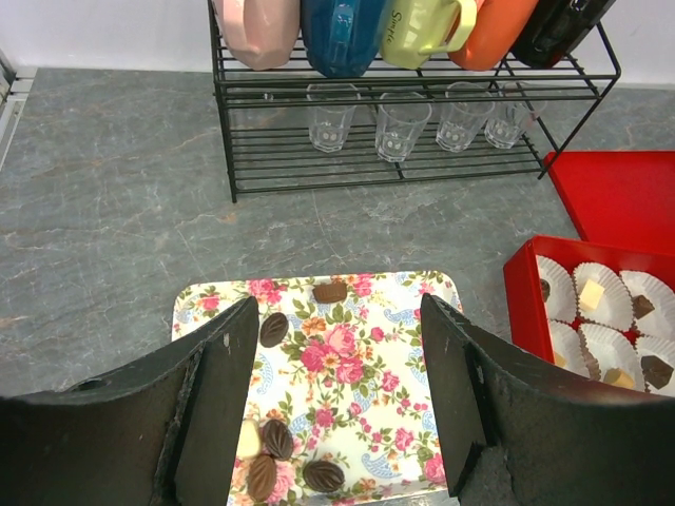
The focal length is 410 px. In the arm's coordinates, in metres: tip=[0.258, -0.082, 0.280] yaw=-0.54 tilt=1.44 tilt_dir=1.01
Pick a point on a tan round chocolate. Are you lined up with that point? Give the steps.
Tan round chocolate: at (261, 480)
Going straight down, the gripper lands at: (303, 430)
Offset right in the picture ≈ -0.034 m
Offset up in the picture ≈ -0.041 m
Picture right, in the arm's axes = (cos(yaw), sin(yaw)) = (cos(-0.54), sin(-0.54)) = (0.858, -0.514)
Picture up, in the arm's axes = (-sin(yaw), cos(yaw)) = (0.514, 0.858)
Move = offset right × picture right + offset up × picture up = -0.034 × (0.858, -0.514) + (-0.041) × (0.514, 0.858) = (-0.050, -0.018) m
Target = tip + move = (0.258, -0.082) + (-0.050, -0.018) = (0.208, -0.100) m
Distance to move = √((-0.050)² + (-0.018)²) = 0.053 m
Lined up (within 0.02 m)? 0.053 ≥ 0.02, so no
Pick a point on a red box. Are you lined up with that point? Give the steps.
Red box: at (531, 336)
Going straight down, the gripper lands at: (303, 430)
Offset right in the picture ≈ 0.223 m
Offset up in the picture ≈ 0.086 m
Picture right, in the arm's axes = (cos(yaw), sin(yaw)) = (cos(-0.54), sin(-0.54)) = (0.858, -0.514)
Picture up, in the arm's axes = (-sin(yaw), cos(yaw)) = (0.514, 0.858)
Move = offset right × picture right + offset up × picture up = 0.223 × (0.858, -0.514) + 0.086 × (0.514, 0.858) = (0.236, -0.041) m
Target = tip + move = (0.258, -0.082) + (0.236, -0.041) = (0.494, -0.123) m
Distance to move = √(0.236² + (-0.041)²) = 0.240 m
Lined up (within 0.02 m)? 0.240 ≥ 0.02, so no
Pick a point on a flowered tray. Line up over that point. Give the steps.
Flowered tray: at (345, 380)
Going straight down, the gripper lands at: (303, 430)
Offset right in the picture ≈ 0.039 m
Offset up in the picture ≈ 0.046 m
Picture right, in the arm's axes = (cos(yaw), sin(yaw)) = (cos(-0.54), sin(-0.54)) = (0.858, -0.514)
Picture up, in the arm's axes = (-sin(yaw), cos(yaw)) = (0.514, 0.858)
Move = offset right × picture right + offset up × picture up = 0.039 × (0.858, -0.514) + 0.046 × (0.514, 0.858) = (0.057, 0.019) m
Target = tip + move = (0.258, -0.082) + (0.057, 0.019) = (0.315, -0.063) m
Distance to move = √(0.057² + 0.019²) = 0.060 m
Lined up to begin with (within 0.02 m)? 0.060 ≥ 0.02, so no
